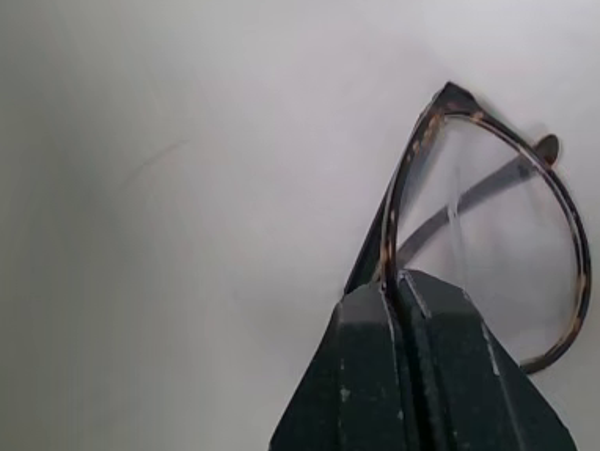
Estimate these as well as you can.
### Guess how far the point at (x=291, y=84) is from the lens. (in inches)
6.1

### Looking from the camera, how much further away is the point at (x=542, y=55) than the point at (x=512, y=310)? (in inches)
0.8

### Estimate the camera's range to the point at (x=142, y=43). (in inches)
6.6

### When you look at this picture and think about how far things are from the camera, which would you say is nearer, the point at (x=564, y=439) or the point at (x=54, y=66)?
point at (x=564, y=439)

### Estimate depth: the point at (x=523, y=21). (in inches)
5.9

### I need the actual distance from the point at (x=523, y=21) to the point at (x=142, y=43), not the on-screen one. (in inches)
3.9

